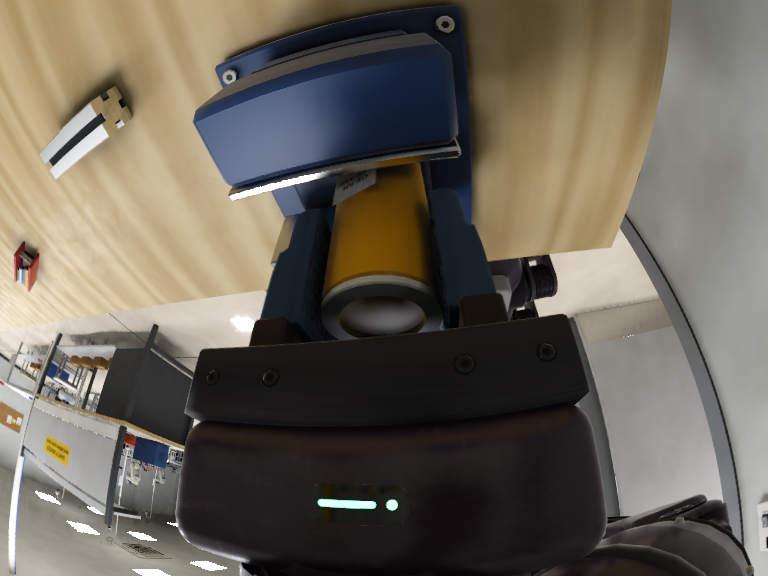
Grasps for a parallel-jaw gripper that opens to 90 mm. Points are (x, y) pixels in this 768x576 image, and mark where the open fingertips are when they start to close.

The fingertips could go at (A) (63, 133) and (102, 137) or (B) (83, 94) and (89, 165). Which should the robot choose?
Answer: B

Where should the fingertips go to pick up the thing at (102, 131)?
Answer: [[72, 104], [103, 155]]

